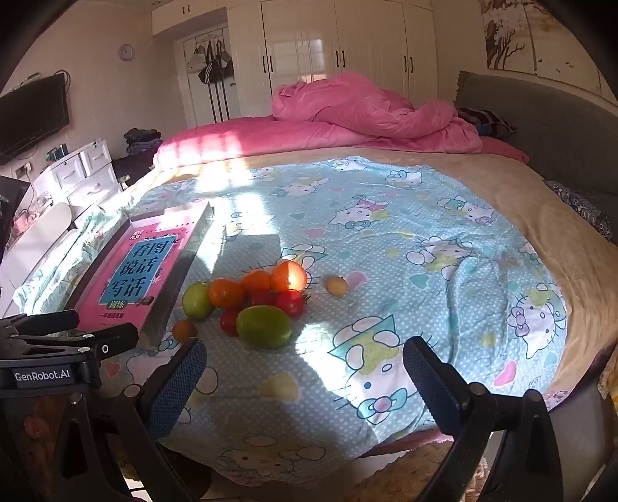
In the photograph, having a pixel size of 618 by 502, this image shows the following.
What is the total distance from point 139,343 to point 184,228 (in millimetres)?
259

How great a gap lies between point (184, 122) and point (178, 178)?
9.839ft

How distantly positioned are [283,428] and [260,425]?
22 mm

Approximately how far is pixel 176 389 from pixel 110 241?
0.471 metres

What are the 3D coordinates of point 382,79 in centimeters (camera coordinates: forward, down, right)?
(192.8, -215.0, 85.3)

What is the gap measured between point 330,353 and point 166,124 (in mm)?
3310

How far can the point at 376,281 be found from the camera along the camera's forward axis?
273 millimetres

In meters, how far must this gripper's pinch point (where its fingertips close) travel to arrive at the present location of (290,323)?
0.100

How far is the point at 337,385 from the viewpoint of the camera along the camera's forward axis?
194mm

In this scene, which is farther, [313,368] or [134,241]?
[134,241]

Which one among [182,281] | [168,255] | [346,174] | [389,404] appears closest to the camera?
[389,404]

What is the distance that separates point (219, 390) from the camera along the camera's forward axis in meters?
0.197

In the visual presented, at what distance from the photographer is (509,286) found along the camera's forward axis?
0.739ft

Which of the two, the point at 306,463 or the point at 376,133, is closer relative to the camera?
the point at 306,463

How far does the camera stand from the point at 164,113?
2.119m

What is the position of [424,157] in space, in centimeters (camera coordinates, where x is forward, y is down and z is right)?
(68.9, -39.4, 41.4)

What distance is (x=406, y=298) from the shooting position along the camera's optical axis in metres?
0.246

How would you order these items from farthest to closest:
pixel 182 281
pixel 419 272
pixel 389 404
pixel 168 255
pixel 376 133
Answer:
pixel 376 133 > pixel 168 255 > pixel 182 281 > pixel 419 272 > pixel 389 404

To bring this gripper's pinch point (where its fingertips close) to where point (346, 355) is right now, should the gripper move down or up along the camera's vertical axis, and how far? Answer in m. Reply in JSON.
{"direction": "down", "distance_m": 0.043}

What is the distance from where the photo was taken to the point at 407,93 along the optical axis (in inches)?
78.90

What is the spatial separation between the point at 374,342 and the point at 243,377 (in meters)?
0.130

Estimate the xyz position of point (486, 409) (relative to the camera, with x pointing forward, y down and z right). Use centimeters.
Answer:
(4.9, 4.4, 5.7)

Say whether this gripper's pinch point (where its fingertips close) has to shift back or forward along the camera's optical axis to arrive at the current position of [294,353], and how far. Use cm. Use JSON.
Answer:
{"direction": "forward", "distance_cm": 8.9}

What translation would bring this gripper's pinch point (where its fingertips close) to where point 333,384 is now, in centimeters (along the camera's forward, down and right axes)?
(6.5, 6.6, 2.3)

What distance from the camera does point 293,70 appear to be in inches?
75.00

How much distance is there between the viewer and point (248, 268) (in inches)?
12.60

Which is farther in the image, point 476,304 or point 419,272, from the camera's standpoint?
point 419,272
